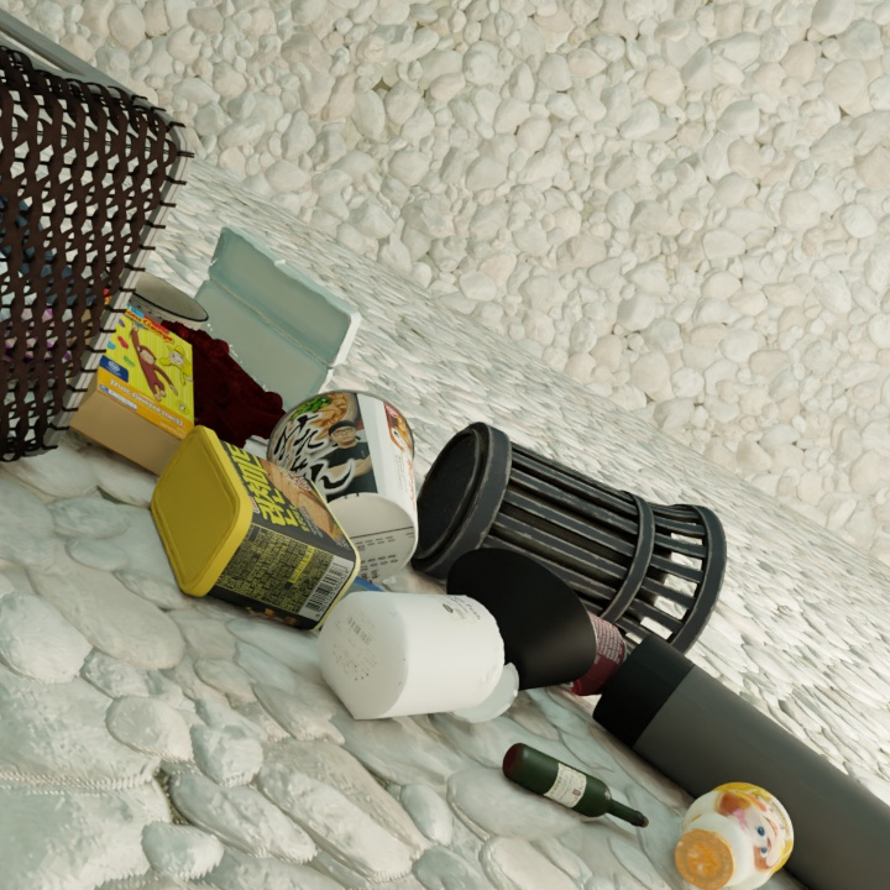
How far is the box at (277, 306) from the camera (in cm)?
122.2
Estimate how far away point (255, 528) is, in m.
0.73
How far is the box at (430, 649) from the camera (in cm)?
73.1
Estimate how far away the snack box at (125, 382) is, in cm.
87.4
